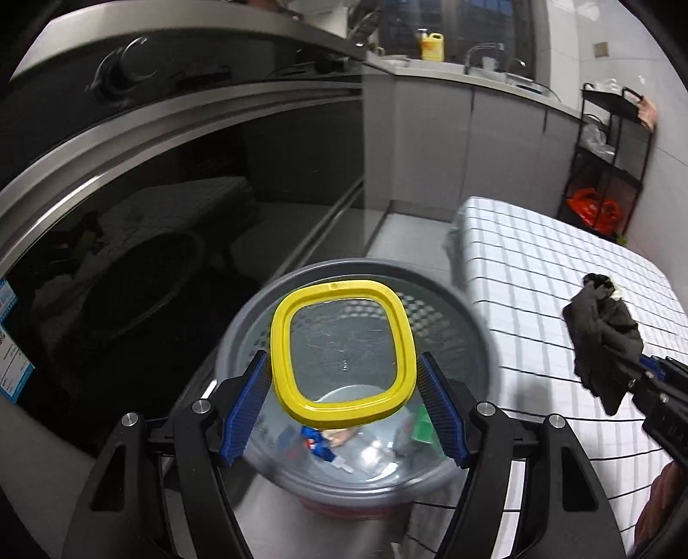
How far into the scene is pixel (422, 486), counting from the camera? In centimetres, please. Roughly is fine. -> The camera is 13 cm from pixel (422, 486).
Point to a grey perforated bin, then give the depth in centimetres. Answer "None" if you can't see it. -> (461, 302), 26 cm
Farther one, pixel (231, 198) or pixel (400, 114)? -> That's pixel (400, 114).
